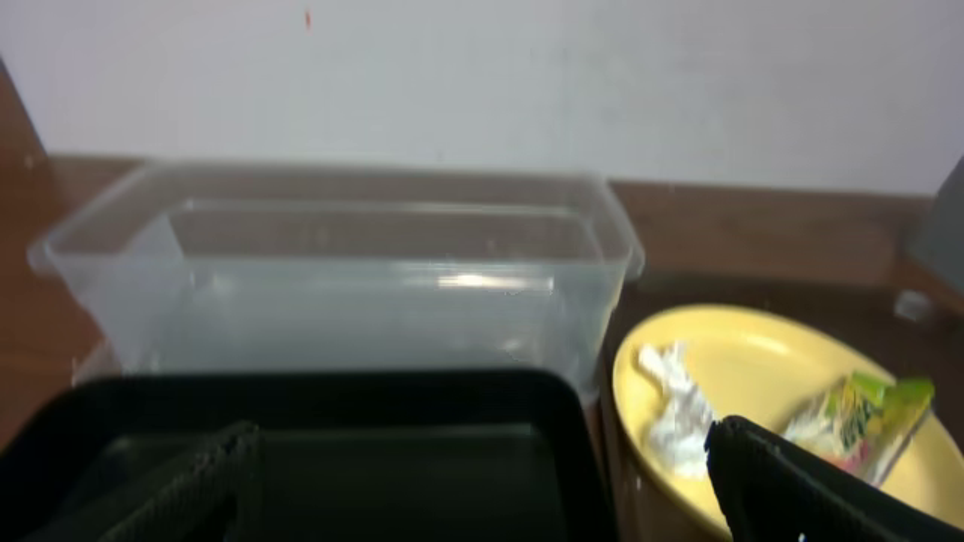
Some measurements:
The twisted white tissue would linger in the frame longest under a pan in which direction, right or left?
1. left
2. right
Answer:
2. right
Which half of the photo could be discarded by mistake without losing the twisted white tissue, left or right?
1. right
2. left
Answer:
2. left
